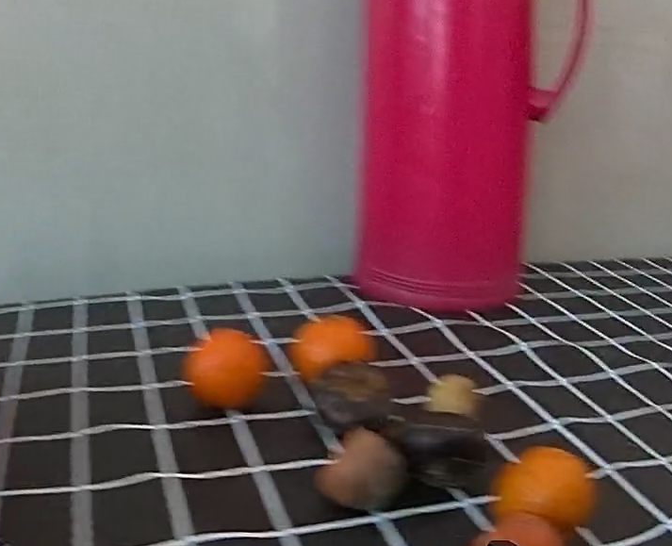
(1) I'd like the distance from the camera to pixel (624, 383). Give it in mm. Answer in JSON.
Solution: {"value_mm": 399}
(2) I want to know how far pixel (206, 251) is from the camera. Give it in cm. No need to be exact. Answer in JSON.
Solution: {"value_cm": 56}
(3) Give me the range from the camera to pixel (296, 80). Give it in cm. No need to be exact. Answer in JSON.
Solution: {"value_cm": 55}
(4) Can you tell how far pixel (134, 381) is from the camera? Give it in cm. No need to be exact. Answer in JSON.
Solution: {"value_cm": 37}
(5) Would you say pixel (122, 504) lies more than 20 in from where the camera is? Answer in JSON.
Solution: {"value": false}
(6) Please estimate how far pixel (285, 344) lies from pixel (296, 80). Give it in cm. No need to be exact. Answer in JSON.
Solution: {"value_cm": 23}
